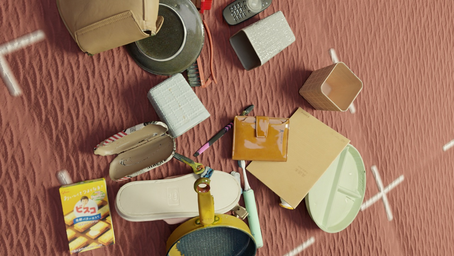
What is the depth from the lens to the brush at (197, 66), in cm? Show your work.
Opposite edges: (202, 20), (209, 84)
Real size parallel to the image plane ≈ 14.3 cm
Size in the image = √((209 − 202)² + (84 − 20)²) = 64 px
Focal length ≈ 330 px
Distance = focal length × real size / size in the image = 330 × 14.3 / 64 = 73.7 cm
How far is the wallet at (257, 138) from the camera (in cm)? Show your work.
Opposite edges: (233, 138), (288, 138)
Real size parallel to the image plane ≈ 12.9 cm
Size in the image = 288 − 233 = 55 px
Distance = focal length × real size / size in the image = 330 × 12.9 / 55 = 77.4 cm
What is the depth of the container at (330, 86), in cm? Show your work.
Opposite edges: (350, 69), (314, 108)
Real size parallel to the image plane ≈ 13.0 cm
Size in the image = √((350 − 314)² + (108 − 69)²) = 53 px
Distance = focal length × real size / size in the image = 330 × 13.0 / 53 = 80.9 cm
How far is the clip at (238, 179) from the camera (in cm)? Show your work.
Opposite edges: (230, 172), (242, 193)
Real size parallel to the image plane ≈ 5.8 cm
Size in the image = √((242 − 230)² + (193 − 172)²) = 24 px
Distance = focal length × real size / size in the image = 330 × 5.8 / 24 = 79.8 cm
